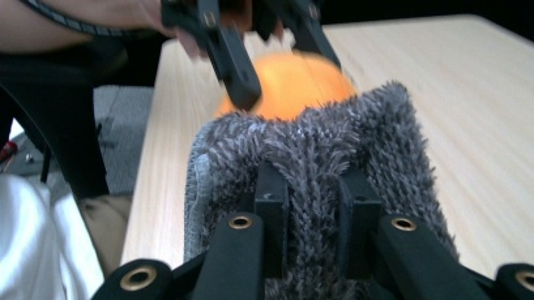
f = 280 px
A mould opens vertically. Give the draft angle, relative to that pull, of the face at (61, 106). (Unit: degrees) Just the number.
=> 9
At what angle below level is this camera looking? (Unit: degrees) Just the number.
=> 43
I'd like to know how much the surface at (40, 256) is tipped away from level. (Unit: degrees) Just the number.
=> 73
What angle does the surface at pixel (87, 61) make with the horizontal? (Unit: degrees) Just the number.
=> 14
